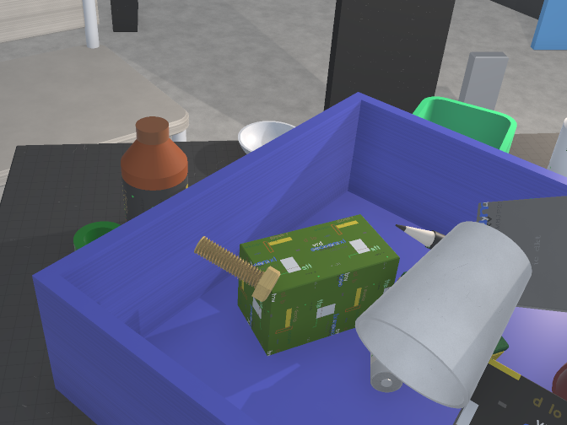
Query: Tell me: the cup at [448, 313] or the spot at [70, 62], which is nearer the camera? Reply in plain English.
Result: The nearer one is the cup at [448, 313].
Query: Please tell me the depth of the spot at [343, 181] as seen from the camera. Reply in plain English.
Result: Depth: 0.765 m.
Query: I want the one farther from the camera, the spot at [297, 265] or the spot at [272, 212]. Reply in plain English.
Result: The spot at [272, 212] is further away.
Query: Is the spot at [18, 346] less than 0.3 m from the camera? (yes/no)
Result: No
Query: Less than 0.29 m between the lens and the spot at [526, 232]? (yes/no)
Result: No
